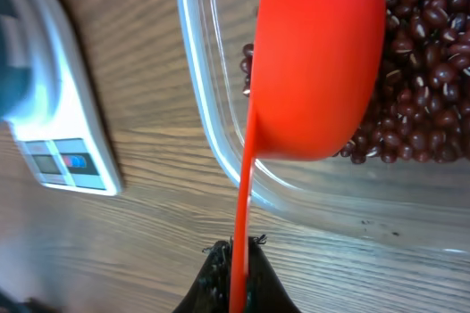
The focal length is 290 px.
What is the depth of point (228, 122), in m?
0.193
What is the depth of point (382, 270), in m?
0.167
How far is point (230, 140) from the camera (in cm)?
19.4
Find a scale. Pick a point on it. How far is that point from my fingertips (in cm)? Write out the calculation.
Where the fingertips would meet: at (243, 257), depth ≈ 9.5 cm
Scale: at (53, 120), depth ≈ 27.1 cm
Ahead = object depth − fingertip depth = 27.1 − 9.5 = 17.6 cm
Right of the fingertips ≈ -18.0 cm
Down from the fingertips ≈ -6.3 cm
Straight-line distance = √(ahead² + right² + down²) = √(17.6² + (-18.0)² + (-6.3)²) = 26.0 cm
